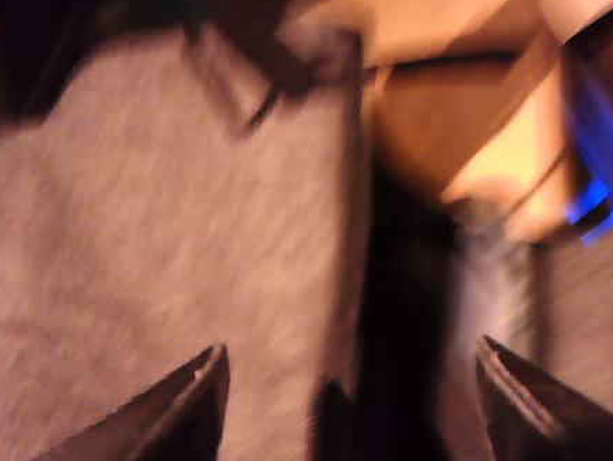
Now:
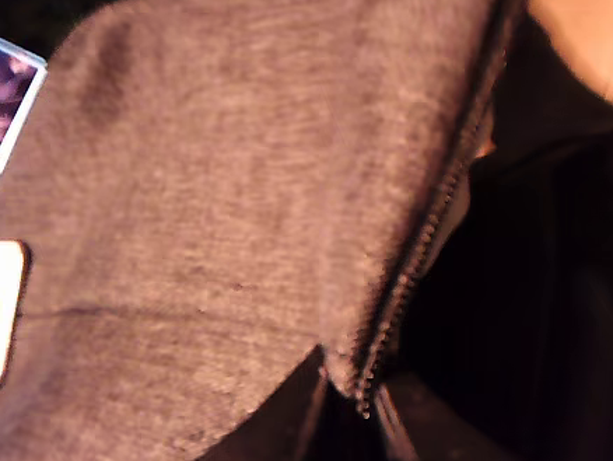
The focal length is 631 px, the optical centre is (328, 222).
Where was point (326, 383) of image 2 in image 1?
on the gripper
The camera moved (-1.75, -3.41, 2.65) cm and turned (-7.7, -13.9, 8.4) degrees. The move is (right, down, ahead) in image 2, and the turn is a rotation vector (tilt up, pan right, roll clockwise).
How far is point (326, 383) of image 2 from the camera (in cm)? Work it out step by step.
Match in image 1: it moves with the camera, so can't triangulate
Depth by eye: about 11.0 cm
